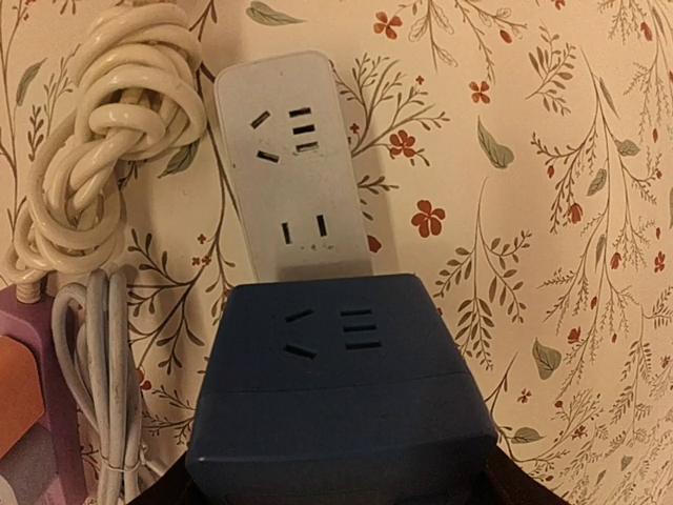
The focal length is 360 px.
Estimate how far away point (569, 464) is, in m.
0.217
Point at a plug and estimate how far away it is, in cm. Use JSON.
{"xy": [342, 389], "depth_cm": 6.6}
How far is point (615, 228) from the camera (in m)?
0.179
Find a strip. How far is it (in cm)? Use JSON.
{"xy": [289, 180], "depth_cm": 12.4}
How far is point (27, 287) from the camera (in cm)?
12.6
